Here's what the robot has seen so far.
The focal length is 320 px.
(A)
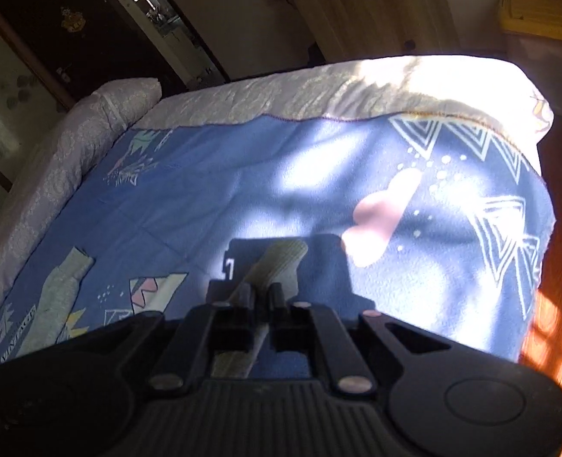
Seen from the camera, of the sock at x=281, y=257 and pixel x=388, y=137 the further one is pixel x=388, y=137.
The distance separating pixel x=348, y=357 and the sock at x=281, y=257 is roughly 8.9 centimetres.
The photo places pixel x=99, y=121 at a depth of 77.1 centimetres.
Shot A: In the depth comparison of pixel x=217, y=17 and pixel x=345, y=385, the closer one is pixel x=345, y=385.
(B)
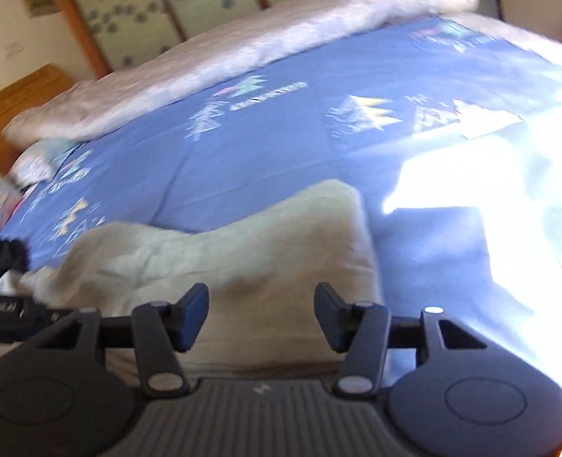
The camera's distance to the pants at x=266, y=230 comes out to 24.9 centimetres.
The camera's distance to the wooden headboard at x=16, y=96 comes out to 115.7 centimetres.
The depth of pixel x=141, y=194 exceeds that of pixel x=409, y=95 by 6.9 centimetres.
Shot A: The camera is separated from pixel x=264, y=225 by 29.9 centimetres.
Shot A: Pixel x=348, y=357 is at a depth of 6.8 centimetres.
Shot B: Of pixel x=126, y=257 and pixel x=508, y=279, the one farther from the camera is pixel x=126, y=257.
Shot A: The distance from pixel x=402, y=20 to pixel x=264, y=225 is 77.5 centimetres.
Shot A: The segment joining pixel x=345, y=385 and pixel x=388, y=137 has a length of 25.5 centimetres.
